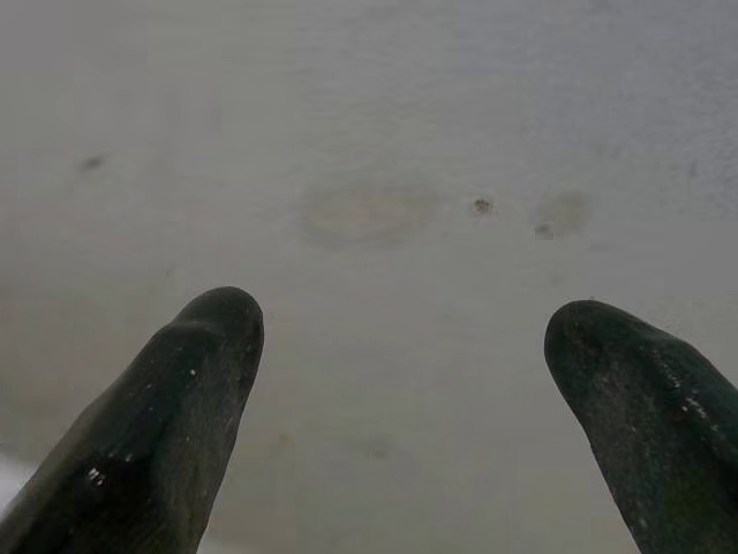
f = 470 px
Operator: If I drew a straight line from pixel (x=301, y=285) to the spot located at (x=381, y=208), how long would it be? Reply in plain English.
Robot: I'd say 78 mm.
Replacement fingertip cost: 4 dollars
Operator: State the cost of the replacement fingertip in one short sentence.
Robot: The replacement fingertip costs 4 dollars.
Operator: Not the pixel distance, the real one: how far is pixel (x=376, y=210) from pixel (x=590, y=19)? Reply in plain English.
Robot: My estimate is 148 mm.
Operator: Would you say the spot located at (x=381, y=208) sits under 120 mm away from the camera?
Robot: Nope.
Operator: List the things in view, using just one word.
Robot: Gripper
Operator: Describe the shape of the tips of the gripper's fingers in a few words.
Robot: Rounded and blunt
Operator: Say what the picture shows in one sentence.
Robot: Two dark gripper fingers reach in from the bottom corners over a plain greyish surface with a few faint stains and specks.
